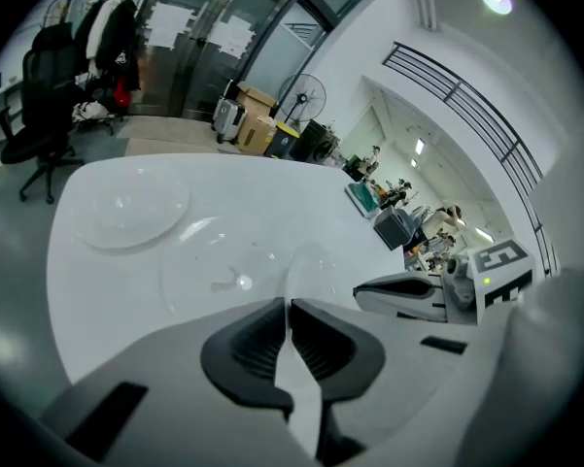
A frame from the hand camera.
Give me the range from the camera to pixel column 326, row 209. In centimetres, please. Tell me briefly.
The estimated depth of pixel column 326, row 209 from the camera is 40.3 centimetres.
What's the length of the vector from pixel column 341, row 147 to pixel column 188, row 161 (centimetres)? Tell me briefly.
Between pixel column 341, row 147 and pixel column 188, row 161, the distance is 510.4 centimetres.
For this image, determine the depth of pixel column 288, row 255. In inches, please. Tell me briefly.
The z-distance from the camera to pixel column 288, row 255 is 8.8 inches.
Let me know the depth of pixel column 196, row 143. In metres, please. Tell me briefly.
The depth of pixel column 196, row 143 is 1.396 metres.
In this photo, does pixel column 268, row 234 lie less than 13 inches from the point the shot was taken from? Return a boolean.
true
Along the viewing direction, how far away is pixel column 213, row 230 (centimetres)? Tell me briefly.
From the lens, pixel column 213, row 230 is about 17.2 centimetres away.
